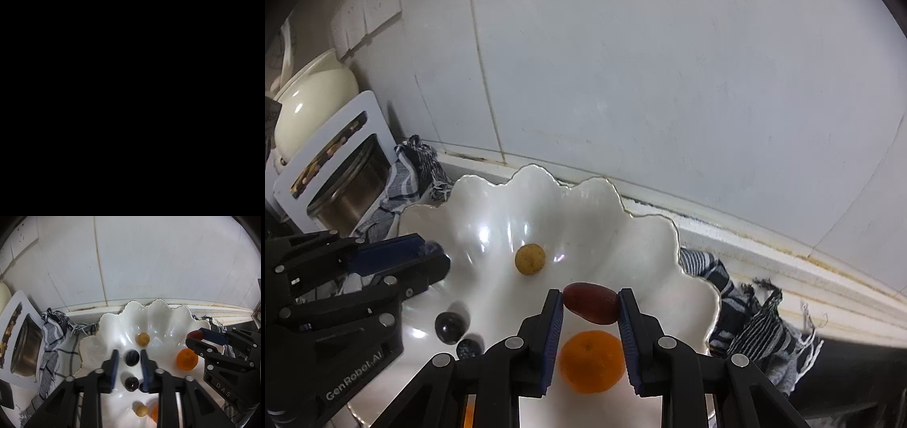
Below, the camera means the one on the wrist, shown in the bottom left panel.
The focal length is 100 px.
How wide does the hand have to open to take the dark plum at <132, 357>? No need to be exact. 19 mm
I want to know how far the dark plum at <132, 357> is from the camera. No need to be exact. 106 mm
